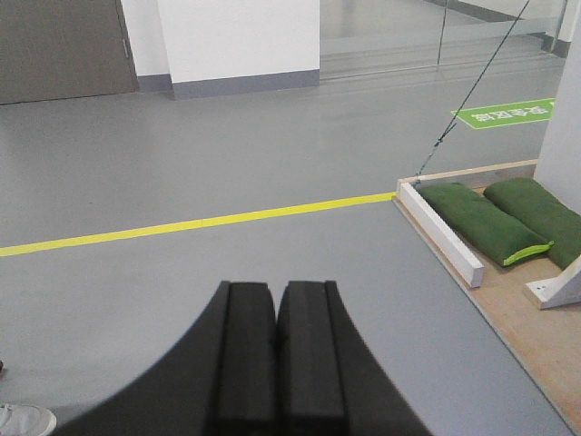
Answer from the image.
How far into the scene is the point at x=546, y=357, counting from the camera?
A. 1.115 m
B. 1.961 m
A.
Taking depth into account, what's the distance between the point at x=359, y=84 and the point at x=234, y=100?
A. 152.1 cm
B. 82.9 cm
B.
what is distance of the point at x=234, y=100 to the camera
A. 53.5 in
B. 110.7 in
B.
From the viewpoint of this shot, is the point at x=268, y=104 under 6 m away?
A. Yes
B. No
A.
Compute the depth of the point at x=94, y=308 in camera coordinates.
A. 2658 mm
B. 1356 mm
B.
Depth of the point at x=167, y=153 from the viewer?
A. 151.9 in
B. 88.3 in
B.
